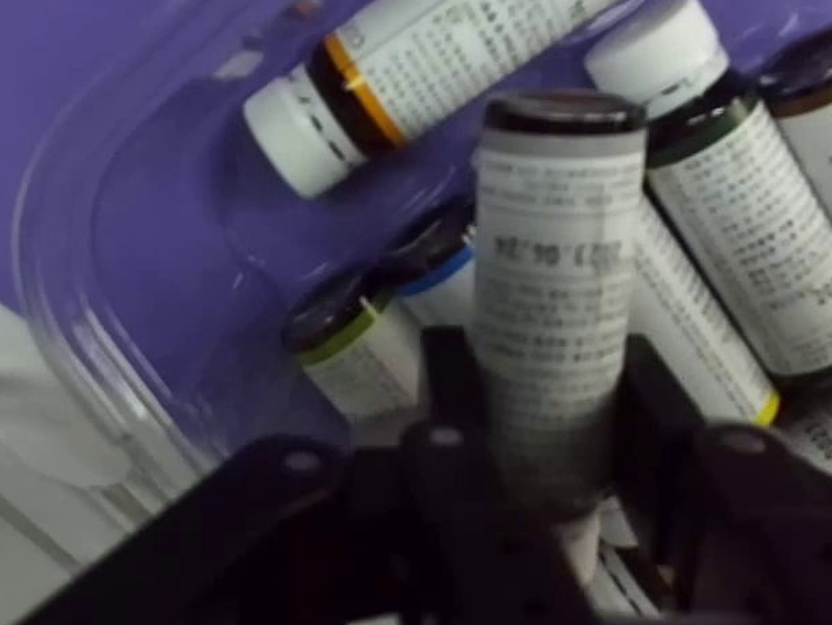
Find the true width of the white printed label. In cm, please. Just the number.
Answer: 2.2
